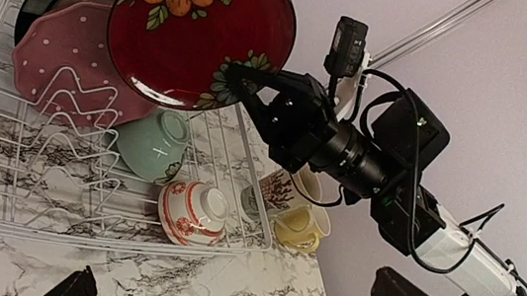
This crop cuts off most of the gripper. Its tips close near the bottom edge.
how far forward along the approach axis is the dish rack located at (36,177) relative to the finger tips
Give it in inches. About 8.5in
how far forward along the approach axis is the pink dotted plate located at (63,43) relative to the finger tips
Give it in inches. About 10.1in
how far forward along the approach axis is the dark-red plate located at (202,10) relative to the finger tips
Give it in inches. About 8.5in
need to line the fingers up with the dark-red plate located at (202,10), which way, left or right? Left
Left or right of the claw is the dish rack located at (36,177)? Left
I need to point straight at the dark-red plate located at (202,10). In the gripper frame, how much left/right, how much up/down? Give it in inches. 1.0in left; 2.3in up
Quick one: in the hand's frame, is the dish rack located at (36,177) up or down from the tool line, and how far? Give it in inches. 4.5in down
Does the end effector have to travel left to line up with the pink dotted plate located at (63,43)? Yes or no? Yes
